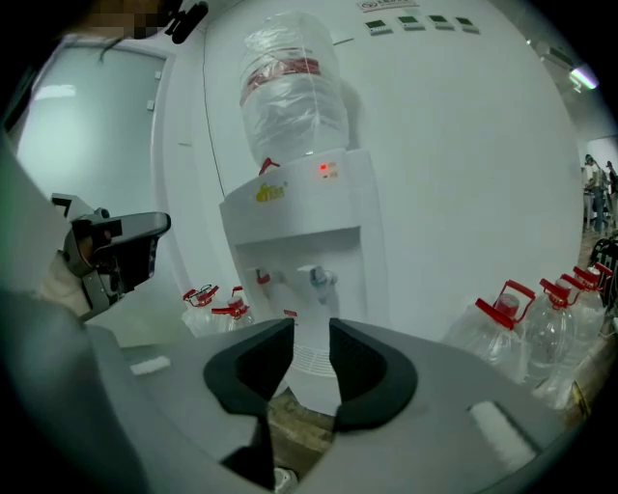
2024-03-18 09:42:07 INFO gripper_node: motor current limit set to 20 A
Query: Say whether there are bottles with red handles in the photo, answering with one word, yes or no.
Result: Yes
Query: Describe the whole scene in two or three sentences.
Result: A white water dispenser with a large plastic-wrapped bottle on top stands against a white wall, seen through a wide-angle lens. Clear plastic bottles with red handles stand on both sides of it, and a frosted panel is on the left. Dark gripper jaws are in the foreground, and people can be seen in the background at the far right.
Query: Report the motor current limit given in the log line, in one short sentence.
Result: The motor current limit is 20 A.
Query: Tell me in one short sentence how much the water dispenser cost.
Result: I can't tell the dispenser's price from the photo.
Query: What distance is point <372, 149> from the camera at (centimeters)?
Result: Estimated at 37 cm.
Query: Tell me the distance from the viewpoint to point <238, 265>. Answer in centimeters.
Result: I'd say 30 cm.
